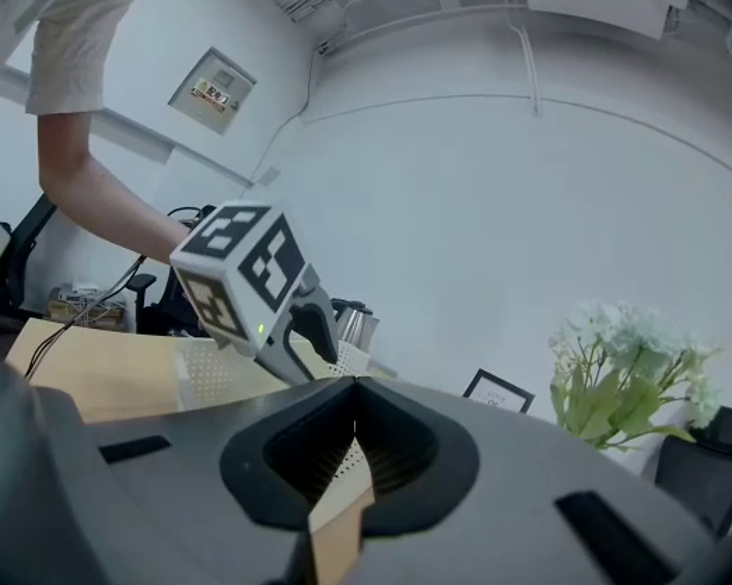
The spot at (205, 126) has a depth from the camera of 94 cm.
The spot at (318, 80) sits 136 cm from the camera.
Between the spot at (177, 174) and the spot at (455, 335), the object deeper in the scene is the spot at (177, 174).
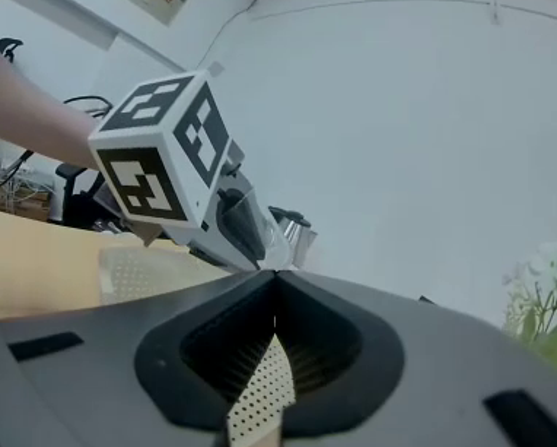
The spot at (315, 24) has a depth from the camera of 90 cm.
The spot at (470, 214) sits 57 cm from the camera.
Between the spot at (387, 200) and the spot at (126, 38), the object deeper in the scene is the spot at (126, 38).
